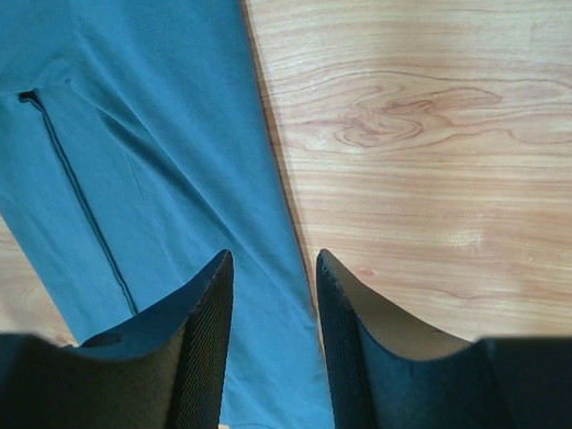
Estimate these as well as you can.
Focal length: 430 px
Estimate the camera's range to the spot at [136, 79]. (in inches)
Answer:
Roughly 9.1 inches from the viewpoint.
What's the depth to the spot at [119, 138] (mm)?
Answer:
Close to 258 millimetres.
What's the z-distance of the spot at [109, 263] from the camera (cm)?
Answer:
The spot at [109, 263] sits about 35.4 centimetres away.
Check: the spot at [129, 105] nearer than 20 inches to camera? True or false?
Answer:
True
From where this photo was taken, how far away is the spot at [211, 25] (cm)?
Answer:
20.5 centimetres from the camera.
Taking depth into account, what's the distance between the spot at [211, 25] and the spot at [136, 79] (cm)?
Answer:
Somewhere around 5.6 centimetres.
